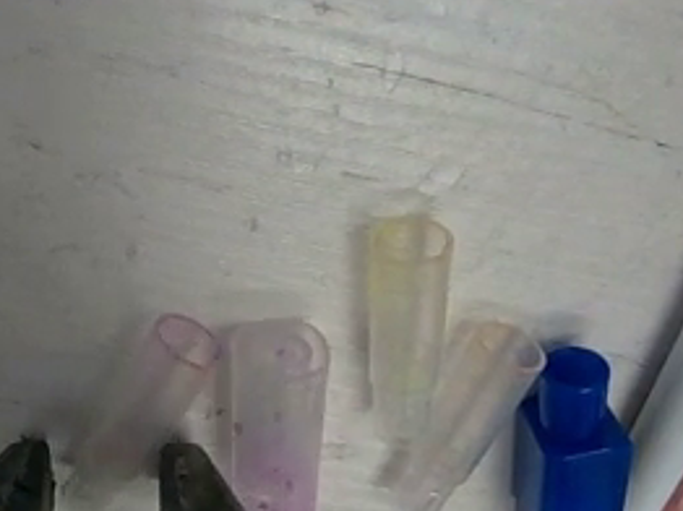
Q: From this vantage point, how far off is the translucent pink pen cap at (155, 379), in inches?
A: It's about 5 in away.
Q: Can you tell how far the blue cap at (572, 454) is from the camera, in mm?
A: Maybe 147 mm.
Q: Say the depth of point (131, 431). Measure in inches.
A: 6 in, roughly.
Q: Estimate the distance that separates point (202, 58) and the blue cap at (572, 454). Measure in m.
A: roughly 0.07 m
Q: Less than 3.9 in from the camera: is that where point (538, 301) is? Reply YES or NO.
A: NO
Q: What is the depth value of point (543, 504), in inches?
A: 6 in.
